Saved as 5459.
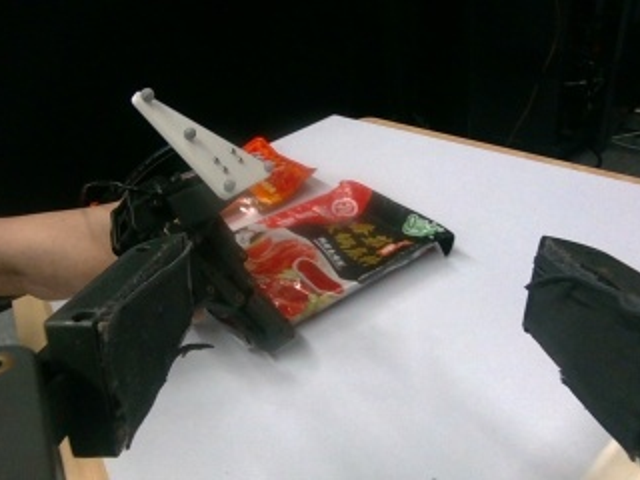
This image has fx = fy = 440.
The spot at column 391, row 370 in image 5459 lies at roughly 293 millimetres from the camera.
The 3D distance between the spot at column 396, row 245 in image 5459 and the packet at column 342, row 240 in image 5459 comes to 48 millimetres.
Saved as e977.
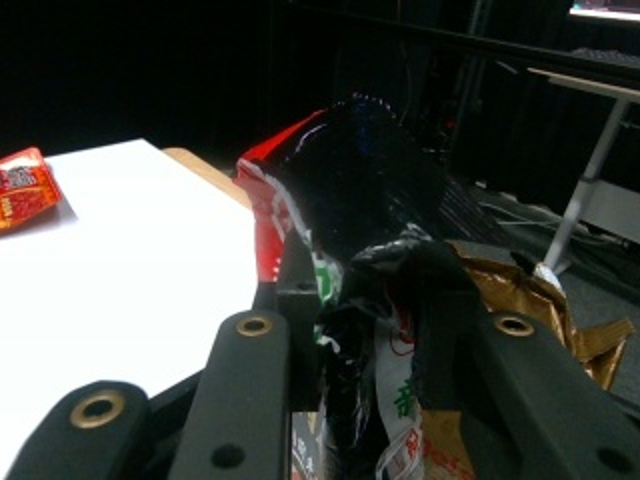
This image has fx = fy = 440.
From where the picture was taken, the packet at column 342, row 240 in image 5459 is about 384 millimetres away.
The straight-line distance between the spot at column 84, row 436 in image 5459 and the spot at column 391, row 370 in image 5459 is 247 millimetres.
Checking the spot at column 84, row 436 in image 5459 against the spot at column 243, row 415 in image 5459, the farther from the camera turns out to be the spot at column 243, row 415 in image 5459.
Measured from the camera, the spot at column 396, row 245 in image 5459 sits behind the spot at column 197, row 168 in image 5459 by 127 millimetres.
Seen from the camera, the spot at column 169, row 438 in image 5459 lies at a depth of 278 millimetres.
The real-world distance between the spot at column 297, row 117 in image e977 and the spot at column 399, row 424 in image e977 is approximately 1637 millimetres.
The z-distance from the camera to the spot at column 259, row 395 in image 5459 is 295 millimetres.
